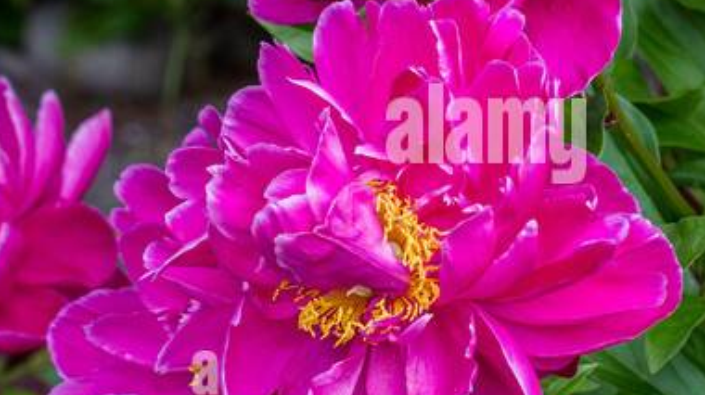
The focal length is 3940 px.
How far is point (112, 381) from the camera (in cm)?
90.4
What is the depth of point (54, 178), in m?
1.05
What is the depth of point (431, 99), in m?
0.83
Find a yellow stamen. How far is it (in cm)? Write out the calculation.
Pixel: (358, 299)
Edges: (325, 338), (429, 225)
Span in pixels = sqrt((429 - 325)^2 + (338 - 225)^2) = 154 px
Actual span: about 3.2 cm
Distance = focal length * actual span / span in pixels = 3940 * 3.2 / 154 = 81.9 cm
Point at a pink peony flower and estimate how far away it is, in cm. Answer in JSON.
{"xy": [383, 266], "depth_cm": 80.0}
